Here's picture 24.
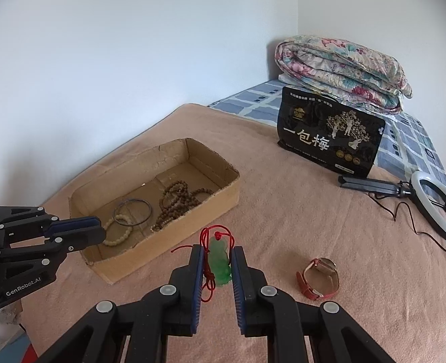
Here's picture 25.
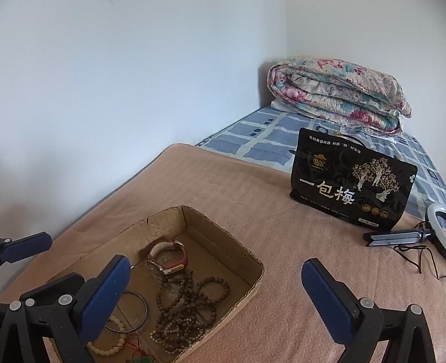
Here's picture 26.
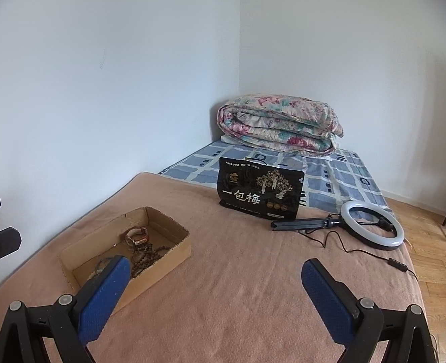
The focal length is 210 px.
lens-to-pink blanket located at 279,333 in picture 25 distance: 0.20 metres.
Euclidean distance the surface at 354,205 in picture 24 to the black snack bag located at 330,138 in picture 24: 0.15 metres.
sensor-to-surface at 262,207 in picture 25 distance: 0.39 metres.
